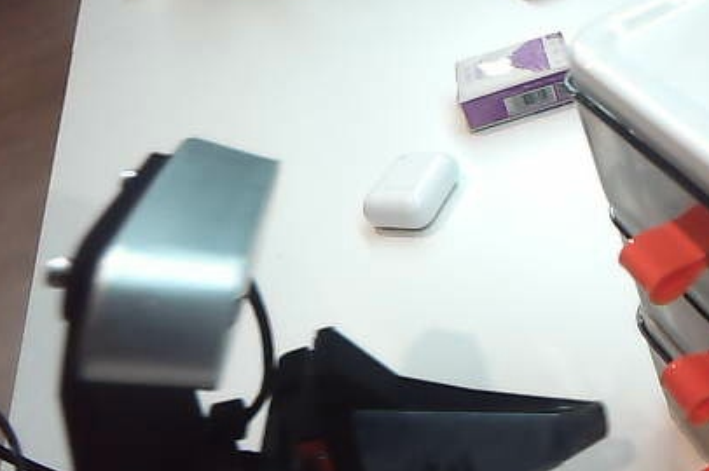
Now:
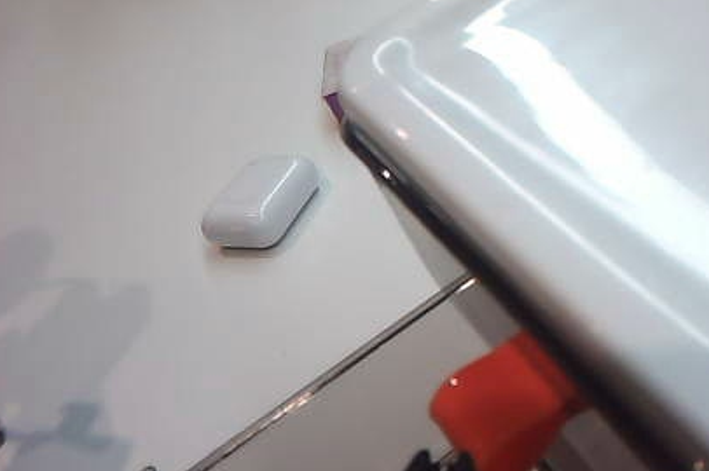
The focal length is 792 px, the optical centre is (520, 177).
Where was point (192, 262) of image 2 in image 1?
[355, 240]
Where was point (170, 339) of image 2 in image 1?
[342, 301]
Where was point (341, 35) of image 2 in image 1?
[455, 53]
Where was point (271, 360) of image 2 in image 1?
[439, 318]
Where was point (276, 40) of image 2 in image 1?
[393, 56]
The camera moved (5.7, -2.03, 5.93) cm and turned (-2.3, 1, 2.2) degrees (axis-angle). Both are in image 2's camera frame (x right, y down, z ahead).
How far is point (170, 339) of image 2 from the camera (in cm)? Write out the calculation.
Match in image 1: (342, 301)
Lens distortion: small
Corrected for the turn = (342, 301) rotated by (2.3, -1, -2.2) degrees = (333, 276)
Disparity in x = 333 - 170 = 163 px
Pixels from centre = 333 - 520 = -187 px
Depth = (focal length * move right - pixels from centre * move ahead) / disparity = (792 * 5.7 - (-187) * 5.93) / 163 = (4514.4 - (-1108.91)) / 163 = 5623.31 / 163 = 34.5 cm
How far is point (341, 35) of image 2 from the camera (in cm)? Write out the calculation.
Match in image 1: (455, 53)
Lens distortion: small
Corrected for the turn = (455, 53) rotated by (2.3, -1, -2.2) degrees = (435, 23)
Disparity in x = 435 - 341 = 94 px
Pixels from centre = 435 - 520 = -85 px
Depth = (focal length * move right - pixels from centre * move ahead) / disparity = (792 * 5.7 - (-85) * 5.93) / 94 = (4514.4 - (-504.05)) / 94 = 5018.45 / 94 = 53.4 cm
